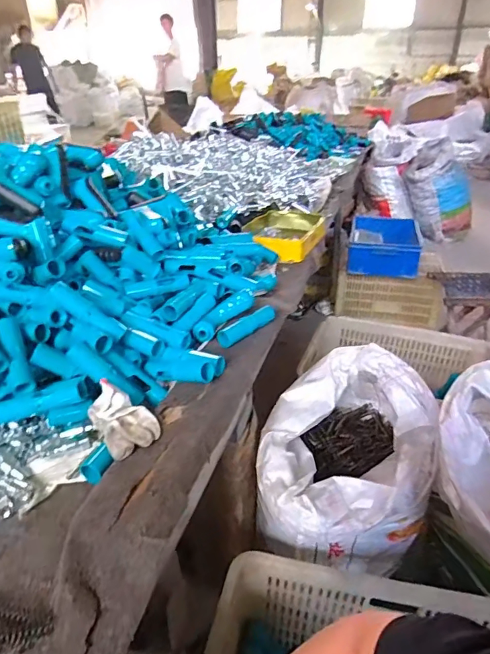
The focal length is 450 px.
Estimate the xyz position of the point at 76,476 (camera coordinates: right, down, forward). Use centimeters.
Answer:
(-20.6, 18.2, 54.4)

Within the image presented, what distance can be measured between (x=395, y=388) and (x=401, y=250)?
1115 mm

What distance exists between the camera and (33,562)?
457 millimetres

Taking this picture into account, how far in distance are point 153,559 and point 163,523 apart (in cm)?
4.3

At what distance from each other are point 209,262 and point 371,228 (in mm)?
1494

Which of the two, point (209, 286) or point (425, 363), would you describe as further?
point (425, 363)

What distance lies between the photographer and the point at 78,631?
391mm

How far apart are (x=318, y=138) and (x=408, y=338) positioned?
5.318 ft

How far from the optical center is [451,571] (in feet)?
2.930

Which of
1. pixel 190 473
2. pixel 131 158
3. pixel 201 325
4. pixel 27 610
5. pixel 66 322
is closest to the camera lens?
pixel 27 610

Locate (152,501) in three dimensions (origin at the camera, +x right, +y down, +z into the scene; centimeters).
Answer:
(-9.8, 18.6, 47.6)

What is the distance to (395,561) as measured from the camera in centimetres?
87.3

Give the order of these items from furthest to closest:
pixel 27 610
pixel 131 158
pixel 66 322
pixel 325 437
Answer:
1. pixel 131 158
2. pixel 325 437
3. pixel 66 322
4. pixel 27 610

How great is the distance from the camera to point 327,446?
38.42 inches

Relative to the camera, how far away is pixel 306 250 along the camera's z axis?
1.211 meters

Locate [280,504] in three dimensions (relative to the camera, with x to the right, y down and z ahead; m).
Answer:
(0.057, 0.284, 0.715)

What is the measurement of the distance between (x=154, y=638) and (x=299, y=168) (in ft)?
5.911

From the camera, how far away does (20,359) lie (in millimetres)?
600

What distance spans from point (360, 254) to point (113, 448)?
5.285 feet

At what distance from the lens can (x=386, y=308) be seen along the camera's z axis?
2065 mm

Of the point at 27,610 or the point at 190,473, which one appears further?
the point at 190,473

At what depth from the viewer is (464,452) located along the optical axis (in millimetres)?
743

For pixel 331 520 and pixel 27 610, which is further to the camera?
pixel 331 520
